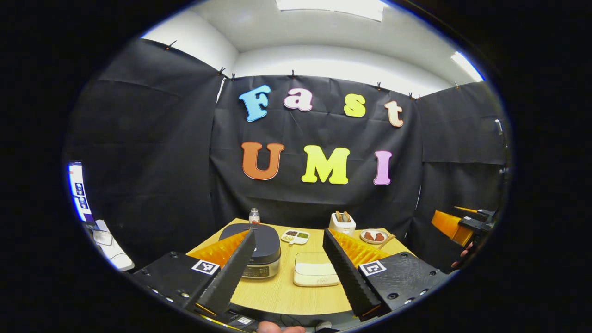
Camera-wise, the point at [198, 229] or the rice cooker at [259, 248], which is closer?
rice cooker at [259, 248]
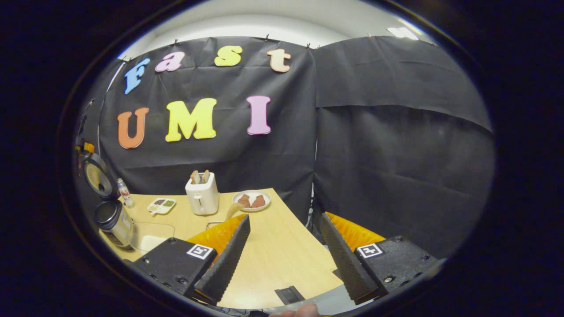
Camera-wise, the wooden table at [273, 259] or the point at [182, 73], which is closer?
wooden table at [273, 259]
